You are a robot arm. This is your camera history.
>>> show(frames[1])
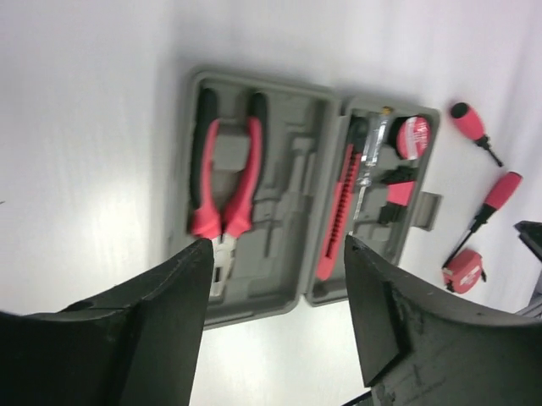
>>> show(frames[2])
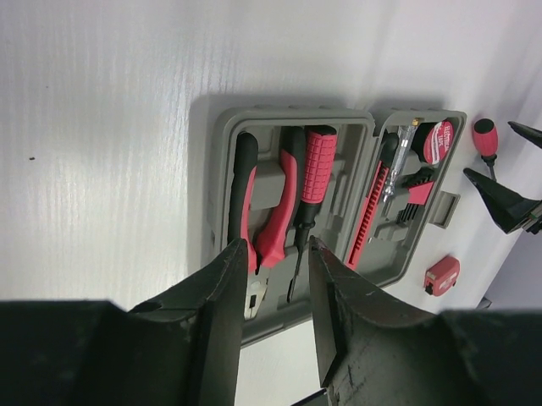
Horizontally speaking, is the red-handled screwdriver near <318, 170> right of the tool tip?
yes
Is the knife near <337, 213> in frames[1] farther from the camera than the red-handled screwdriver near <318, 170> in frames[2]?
yes
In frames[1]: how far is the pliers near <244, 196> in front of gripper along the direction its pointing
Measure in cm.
8.0
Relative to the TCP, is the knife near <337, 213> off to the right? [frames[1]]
yes
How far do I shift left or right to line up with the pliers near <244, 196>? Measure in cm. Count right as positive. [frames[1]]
-2.5
